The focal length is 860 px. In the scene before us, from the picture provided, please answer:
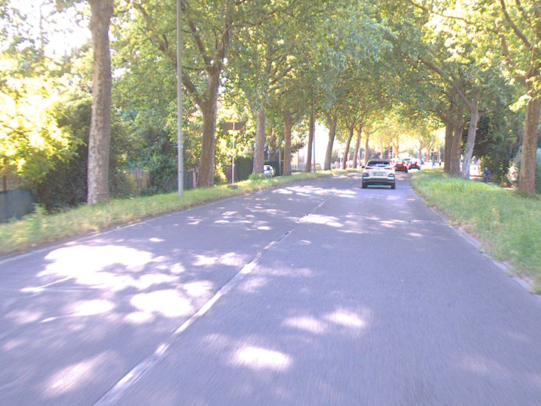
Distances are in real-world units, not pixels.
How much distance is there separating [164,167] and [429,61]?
20.7 meters

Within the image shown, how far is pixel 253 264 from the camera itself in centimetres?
1227

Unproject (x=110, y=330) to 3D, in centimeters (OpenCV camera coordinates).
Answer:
(-141, 107, 790)

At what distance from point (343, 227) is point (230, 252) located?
5.23 metres

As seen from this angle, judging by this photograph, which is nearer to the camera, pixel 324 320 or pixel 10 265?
pixel 324 320

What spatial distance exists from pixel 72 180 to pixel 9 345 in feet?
109

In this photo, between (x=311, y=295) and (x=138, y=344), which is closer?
(x=138, y=344)

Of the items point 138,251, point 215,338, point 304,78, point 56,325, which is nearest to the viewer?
point 215,338

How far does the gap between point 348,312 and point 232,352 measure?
1828 millimetres

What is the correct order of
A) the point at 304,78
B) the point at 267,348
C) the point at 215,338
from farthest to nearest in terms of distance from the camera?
the point at 304,78
the point at 215,338
the point at 267,348

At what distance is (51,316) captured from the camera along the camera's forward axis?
8450mm

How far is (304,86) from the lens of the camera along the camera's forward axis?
6036 cm

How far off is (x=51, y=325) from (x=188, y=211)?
1623 centimetres

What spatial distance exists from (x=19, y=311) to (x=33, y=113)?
998 inches

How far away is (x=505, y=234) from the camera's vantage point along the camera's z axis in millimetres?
14826

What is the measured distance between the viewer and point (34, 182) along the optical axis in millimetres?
38276

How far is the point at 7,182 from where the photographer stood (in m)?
35.7

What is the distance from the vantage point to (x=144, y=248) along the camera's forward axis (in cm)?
1462

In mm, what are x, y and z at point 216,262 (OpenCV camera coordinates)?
(-775, 814, 12616)

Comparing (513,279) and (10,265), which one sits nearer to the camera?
(513,279)

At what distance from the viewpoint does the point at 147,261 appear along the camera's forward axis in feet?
41.8

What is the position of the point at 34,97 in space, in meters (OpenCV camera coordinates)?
(-8.71, -3.75, 32.82)

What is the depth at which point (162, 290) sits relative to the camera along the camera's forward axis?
9.98m
